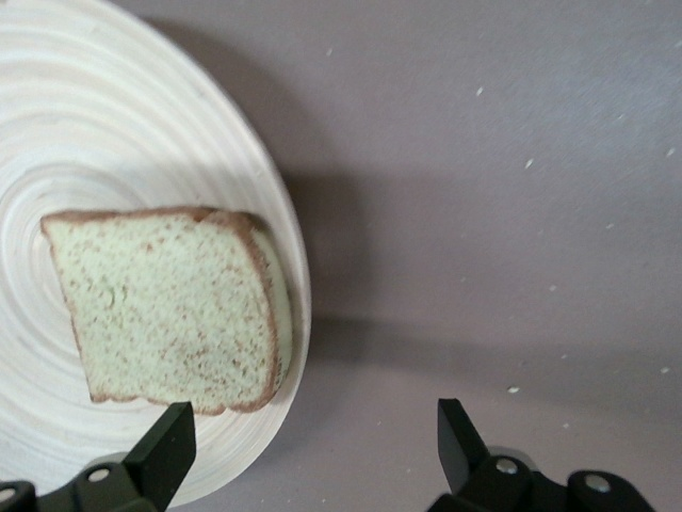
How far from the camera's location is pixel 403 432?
9.71 inches

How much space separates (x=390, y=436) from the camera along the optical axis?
0.249 meters

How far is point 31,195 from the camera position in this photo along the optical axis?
0.250 metres

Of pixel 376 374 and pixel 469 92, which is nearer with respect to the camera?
pixel 469 92

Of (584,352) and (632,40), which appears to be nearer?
(632,40)

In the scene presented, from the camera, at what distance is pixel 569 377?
21.7cm

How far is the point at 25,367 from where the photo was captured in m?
0.287

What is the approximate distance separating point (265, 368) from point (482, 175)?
14.5 centimetres

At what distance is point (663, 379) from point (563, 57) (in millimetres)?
167

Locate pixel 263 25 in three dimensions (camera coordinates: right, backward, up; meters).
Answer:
(-0.041, -0.210, 0.119)

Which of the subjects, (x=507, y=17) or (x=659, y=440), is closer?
(x=507, y=17)

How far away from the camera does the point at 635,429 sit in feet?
0.709

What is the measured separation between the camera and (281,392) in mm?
225

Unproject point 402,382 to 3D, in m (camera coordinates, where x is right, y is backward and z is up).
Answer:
(0.034, -0.239, -0.072)

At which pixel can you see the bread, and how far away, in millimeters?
(171, 305), 214 millimeters

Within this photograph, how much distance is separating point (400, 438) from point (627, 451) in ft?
0.400

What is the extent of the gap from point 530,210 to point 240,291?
0.148 metres

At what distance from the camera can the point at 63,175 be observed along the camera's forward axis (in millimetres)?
242
